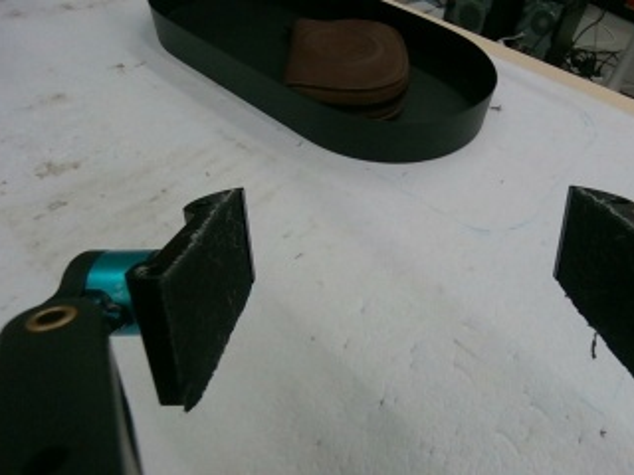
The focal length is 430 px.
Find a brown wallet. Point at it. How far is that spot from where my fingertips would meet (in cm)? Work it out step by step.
Where the fingertips would meet: at (404, 262), depth ≈ 11.2 cm
Brown wallet: at (347, 54), depth ≈ 29.2 cm
Ahead = object depth − fingertip depth = 29.2 − 11.2 = 18.0 cm
Right of the fingertips ≈ -2.4 cm
Down from the fingertips ≈ -13.1 cm
Distance = √(ahead² + right² + down²) = √(18.0² + (-2.4)² + (-13.1)²) = 22.4 cm
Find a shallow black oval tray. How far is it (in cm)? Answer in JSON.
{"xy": [226, 34], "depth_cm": 36.0}
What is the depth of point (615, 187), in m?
0.272
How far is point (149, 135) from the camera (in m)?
0.262
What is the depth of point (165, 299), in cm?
7.0
